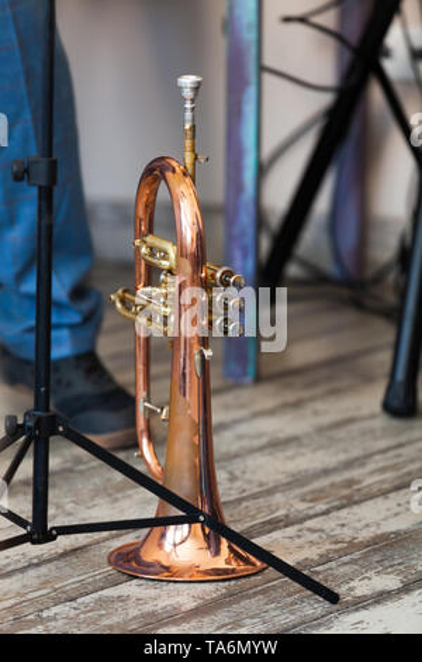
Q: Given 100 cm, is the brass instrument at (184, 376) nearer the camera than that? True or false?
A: False
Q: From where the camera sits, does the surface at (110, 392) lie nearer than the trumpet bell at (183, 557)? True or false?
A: False
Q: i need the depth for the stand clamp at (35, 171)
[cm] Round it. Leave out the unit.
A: 152
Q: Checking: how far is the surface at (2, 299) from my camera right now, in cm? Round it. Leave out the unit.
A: 211
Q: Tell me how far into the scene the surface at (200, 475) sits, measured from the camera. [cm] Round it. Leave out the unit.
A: 165
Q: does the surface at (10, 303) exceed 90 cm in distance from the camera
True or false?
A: True
